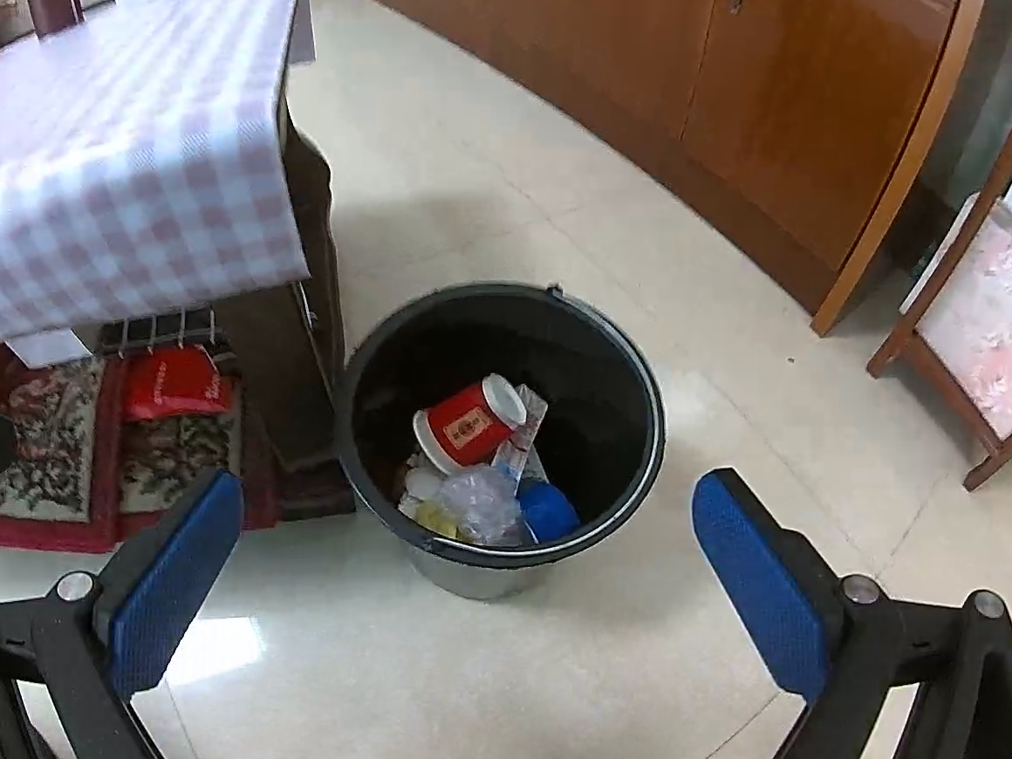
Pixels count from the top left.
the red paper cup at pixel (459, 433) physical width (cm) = 6.4
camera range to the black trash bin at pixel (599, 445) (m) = 0.470
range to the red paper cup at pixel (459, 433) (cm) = 44.7
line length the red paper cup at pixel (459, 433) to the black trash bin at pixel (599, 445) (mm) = 131
